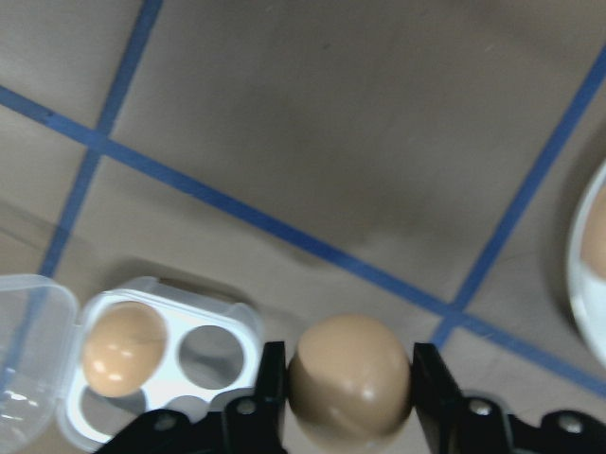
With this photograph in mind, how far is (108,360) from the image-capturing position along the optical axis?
0.704 feet

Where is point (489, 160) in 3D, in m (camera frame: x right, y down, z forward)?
(0.105, -0.039, 0.252)

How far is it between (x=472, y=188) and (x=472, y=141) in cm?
2.7

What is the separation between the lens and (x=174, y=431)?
0.102 metres

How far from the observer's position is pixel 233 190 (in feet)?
0.854

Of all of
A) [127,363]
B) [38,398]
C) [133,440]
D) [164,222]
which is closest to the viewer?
[133,440]

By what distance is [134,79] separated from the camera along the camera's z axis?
250 mm

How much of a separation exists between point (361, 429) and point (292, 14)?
21.1 centimetres

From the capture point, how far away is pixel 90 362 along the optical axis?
21.7cm

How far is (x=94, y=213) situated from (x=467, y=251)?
0.226m

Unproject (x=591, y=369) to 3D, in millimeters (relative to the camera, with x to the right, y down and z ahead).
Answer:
(179, 90, 276)

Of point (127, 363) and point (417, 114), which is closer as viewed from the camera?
point (127, 363)

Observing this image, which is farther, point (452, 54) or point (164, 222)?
point (164, 222)

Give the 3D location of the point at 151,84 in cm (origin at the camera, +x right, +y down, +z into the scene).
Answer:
(-8.9, -8.2, 25.0)

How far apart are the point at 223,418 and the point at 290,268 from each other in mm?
164

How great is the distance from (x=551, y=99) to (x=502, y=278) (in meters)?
0.106

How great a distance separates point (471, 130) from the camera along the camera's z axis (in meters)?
0.250

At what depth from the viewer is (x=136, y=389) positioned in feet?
0.745

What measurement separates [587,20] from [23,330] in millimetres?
380

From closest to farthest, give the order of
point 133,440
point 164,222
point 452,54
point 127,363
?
point 133,440
point 127,363
point 452,54
point 164,222

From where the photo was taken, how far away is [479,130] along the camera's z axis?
0.818 ft

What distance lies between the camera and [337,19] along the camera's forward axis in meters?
0.240

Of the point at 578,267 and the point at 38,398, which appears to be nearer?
the point at 578,267
